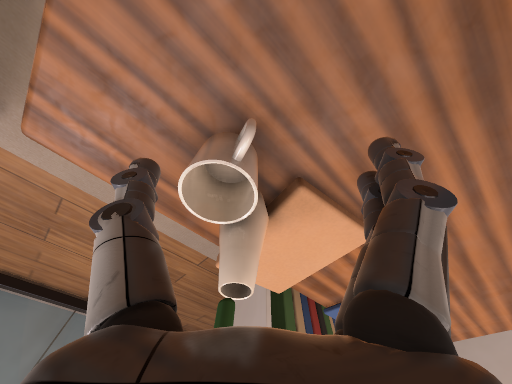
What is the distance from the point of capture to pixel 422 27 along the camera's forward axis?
199 mm

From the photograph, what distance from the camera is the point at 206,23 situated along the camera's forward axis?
7.94 inches

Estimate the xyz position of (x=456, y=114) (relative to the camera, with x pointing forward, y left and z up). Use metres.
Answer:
(0.247, -0.257, 0.099)

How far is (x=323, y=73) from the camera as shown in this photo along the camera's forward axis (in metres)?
0.23

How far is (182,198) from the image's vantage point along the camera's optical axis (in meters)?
0.22

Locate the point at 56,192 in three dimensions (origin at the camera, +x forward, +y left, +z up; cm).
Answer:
(89.0, 92.2, -0.2)

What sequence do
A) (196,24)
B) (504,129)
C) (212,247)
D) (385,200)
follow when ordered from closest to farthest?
(385,200) < (196,24) < (504,129) < (212,247)

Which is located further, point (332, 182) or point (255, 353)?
point (332, 182)

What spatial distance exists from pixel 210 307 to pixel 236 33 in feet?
5.74

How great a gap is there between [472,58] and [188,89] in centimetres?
32.4

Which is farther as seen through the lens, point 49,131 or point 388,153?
point 49,131

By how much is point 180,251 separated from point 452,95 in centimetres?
121.0

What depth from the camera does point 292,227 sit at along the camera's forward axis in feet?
1.07

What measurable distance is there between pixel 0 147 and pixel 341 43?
4.061 ft

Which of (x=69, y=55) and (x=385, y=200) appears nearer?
(x=385, y=200)

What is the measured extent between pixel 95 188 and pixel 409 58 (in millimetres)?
1106

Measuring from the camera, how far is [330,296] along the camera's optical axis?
526 mm

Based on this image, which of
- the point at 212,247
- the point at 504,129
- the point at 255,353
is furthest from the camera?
the point at 212,247

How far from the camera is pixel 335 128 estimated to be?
26.1 centimetres

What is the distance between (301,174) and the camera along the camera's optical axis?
30.5cm

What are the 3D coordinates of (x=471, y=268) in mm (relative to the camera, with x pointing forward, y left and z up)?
(435, -487, -173)

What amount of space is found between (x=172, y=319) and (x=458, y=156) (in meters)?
0.40

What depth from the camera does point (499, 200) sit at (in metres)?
0.32
